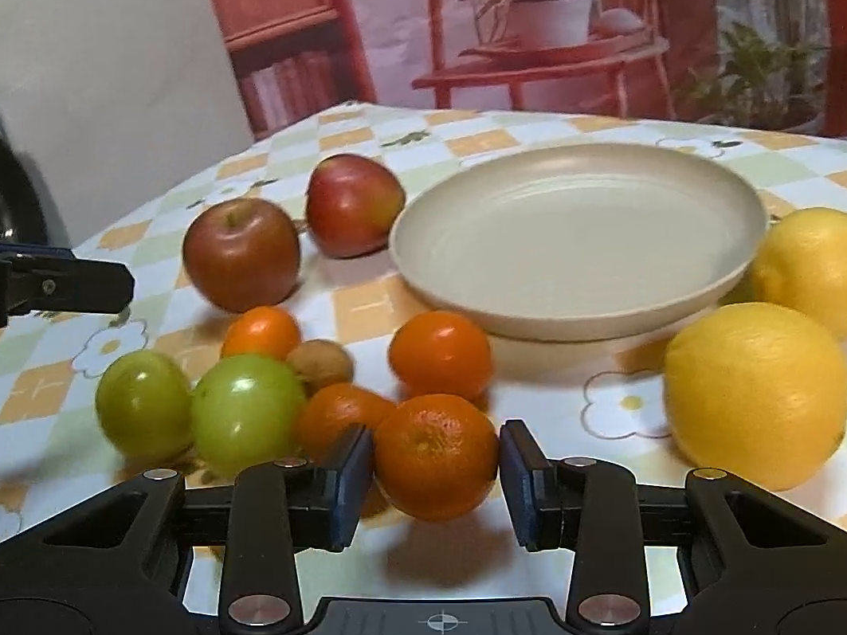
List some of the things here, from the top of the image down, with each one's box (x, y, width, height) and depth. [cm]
1. beige plate: [390, 143, 378, 198], 32.1 cm
2. red apple: [305, 154, 101, 104], 32.4 cm
3. red apple: [182, 197, 119, 116], 30.0 cm
4. green fruit: [95, 350, 97, 111], 21.1 cm
5. green fruit: [192, 354, 114, 125], 19.8 cm

